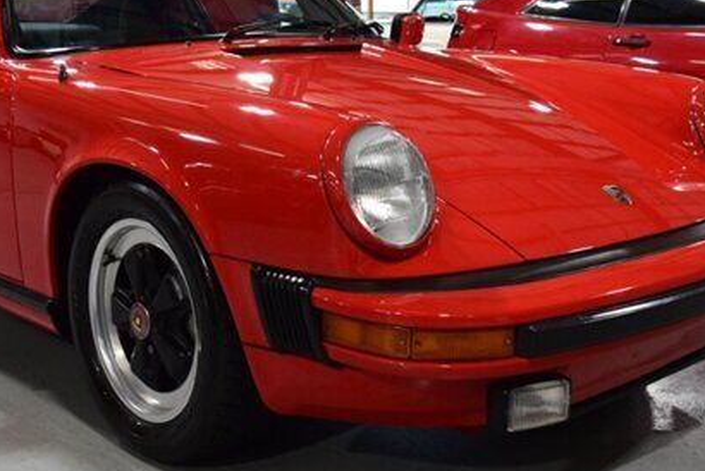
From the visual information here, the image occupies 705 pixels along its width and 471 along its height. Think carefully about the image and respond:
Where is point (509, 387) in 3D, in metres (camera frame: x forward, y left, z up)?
(1.56, -0.26, -0.25)

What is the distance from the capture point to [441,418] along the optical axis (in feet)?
5.30

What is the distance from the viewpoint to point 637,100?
2297 millimetres

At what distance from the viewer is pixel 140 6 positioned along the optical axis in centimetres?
239

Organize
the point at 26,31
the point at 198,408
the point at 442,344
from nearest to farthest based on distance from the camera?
1. the point at 442,344
2. the point at 198,408
3. the point at 26,31

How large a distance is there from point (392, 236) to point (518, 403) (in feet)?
1.11

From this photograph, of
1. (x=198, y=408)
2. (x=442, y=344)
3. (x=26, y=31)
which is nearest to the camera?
(x=442, y=344)

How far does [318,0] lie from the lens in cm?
281

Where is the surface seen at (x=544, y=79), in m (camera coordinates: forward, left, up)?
(2.41, -0.50, 0.40)

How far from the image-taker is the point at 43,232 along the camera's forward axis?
6.97 ft

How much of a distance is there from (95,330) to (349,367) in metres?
0.77

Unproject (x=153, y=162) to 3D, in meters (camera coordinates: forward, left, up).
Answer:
(1.80, 0.38, 0.14)

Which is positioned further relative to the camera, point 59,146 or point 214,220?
point 59,146

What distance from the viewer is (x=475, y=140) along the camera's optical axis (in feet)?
6.03

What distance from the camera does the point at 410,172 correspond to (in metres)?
1.61

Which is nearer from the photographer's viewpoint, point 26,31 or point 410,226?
point 410,226

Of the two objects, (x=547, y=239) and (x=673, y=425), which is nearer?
(x=547, y=239)

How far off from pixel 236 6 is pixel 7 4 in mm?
590

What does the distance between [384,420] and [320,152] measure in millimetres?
477

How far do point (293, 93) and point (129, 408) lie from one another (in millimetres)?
764

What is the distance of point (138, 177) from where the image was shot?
190cm

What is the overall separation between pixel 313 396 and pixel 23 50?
120 cm

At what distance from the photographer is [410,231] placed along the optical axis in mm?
1567
